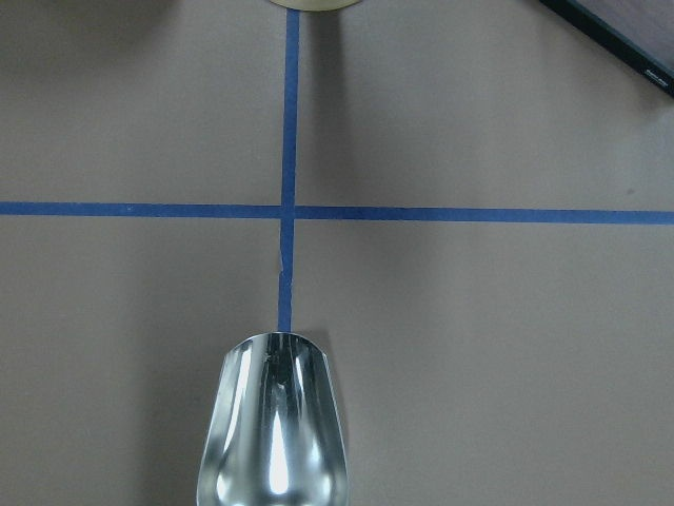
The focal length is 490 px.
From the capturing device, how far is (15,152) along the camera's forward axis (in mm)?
368

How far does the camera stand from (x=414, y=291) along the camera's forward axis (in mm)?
362

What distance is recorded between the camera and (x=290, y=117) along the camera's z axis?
371 mm

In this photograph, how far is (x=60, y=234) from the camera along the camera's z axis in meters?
0.36

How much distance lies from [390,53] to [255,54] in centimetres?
10.4

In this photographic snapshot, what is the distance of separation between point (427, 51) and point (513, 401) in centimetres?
27.2

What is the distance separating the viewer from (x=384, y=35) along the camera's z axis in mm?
377

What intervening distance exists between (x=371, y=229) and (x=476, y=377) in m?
0.13

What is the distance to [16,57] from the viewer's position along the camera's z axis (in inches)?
14.69

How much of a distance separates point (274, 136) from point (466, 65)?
15.7 centimetres

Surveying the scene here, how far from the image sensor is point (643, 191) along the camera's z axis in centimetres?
36.9

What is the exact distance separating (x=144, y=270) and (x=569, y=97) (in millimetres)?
348

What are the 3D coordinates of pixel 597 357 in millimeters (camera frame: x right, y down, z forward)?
(192, 79, 360)

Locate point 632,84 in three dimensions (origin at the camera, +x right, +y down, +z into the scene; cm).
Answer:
(22.7, -12.9, 37.5)

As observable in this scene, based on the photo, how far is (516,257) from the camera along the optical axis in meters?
0.36

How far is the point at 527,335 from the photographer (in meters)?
0.36

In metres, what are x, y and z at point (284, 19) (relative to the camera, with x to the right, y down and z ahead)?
(-0.041, -0.180, 0.377)

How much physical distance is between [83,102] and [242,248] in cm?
16.6
